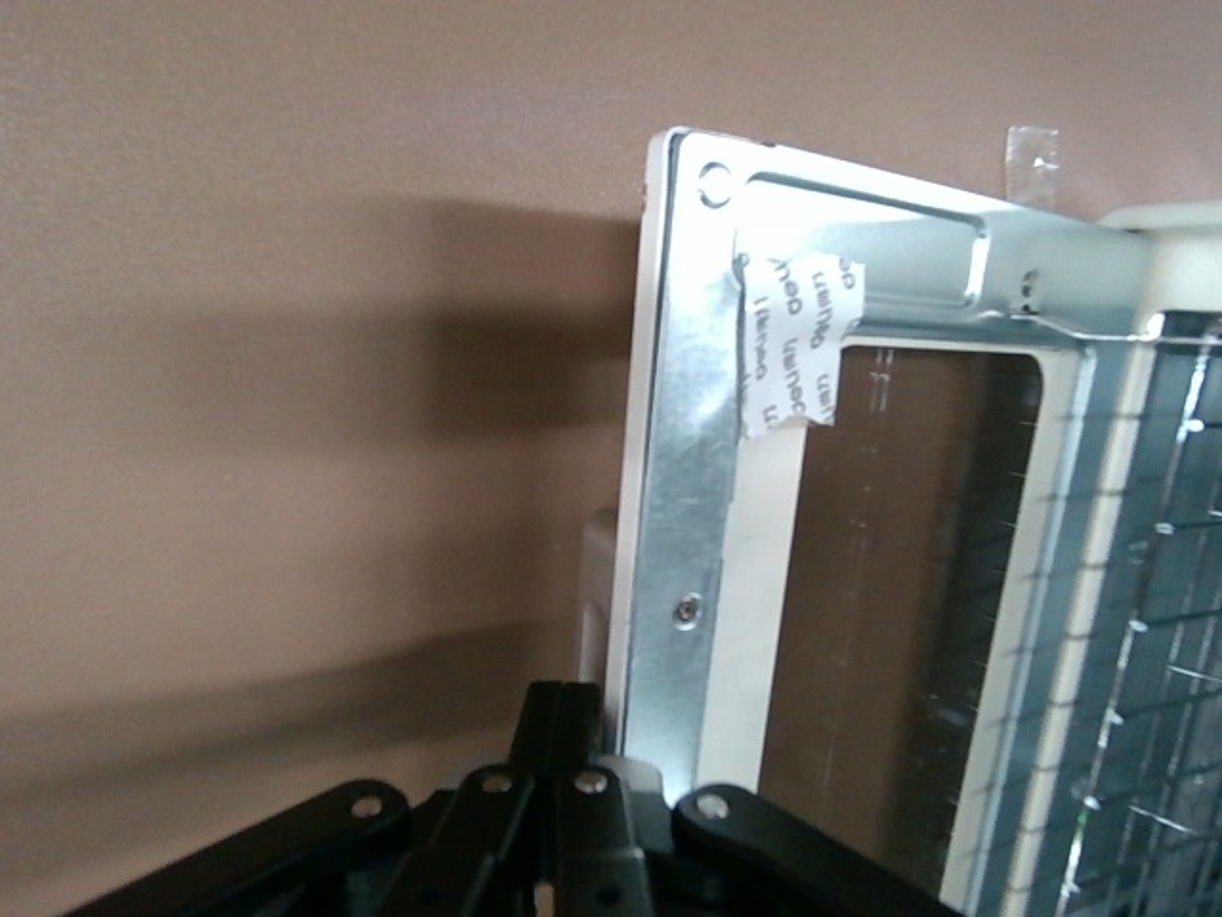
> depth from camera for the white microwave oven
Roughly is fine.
9 in
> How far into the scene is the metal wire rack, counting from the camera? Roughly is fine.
10 in
